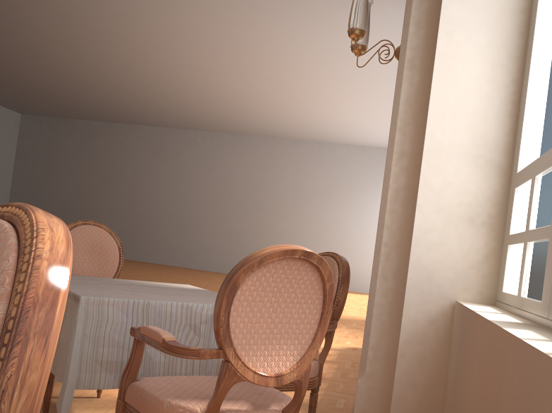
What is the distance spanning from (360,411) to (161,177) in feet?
52.8

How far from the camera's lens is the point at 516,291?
2.15 m

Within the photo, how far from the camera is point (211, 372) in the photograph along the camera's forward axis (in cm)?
228

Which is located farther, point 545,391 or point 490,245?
point 490,245

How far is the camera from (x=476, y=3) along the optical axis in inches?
102

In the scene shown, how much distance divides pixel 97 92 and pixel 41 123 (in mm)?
5328

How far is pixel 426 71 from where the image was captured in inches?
110

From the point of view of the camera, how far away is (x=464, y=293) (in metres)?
2.51

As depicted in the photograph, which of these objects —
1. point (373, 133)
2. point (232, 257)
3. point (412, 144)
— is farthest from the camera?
point (232, 257)

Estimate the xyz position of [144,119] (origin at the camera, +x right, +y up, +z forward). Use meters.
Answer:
(-3.68, 2.43, 17.60)

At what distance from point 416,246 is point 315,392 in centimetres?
85

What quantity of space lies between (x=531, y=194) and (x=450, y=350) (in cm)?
73

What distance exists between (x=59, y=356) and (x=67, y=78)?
1264cm

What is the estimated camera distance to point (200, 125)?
683 inches

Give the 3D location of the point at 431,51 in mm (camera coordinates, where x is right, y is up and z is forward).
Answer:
(685, 681, 2797)

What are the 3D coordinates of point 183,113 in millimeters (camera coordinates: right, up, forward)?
(-2353, 2364, 15984)

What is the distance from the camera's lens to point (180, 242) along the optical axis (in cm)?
1799

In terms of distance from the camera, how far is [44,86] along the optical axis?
1481 cm

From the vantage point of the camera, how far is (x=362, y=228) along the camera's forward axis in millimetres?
17093

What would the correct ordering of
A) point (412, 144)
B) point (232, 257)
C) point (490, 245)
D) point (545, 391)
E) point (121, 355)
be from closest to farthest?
point (545, 391) < point (121, 355) < point (490, 245) < point (412, 144) < point (232, 257)

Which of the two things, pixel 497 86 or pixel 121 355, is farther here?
pixel 497 86

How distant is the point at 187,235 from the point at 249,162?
2750 millimetres

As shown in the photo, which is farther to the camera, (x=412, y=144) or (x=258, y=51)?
(x=258, y=51)
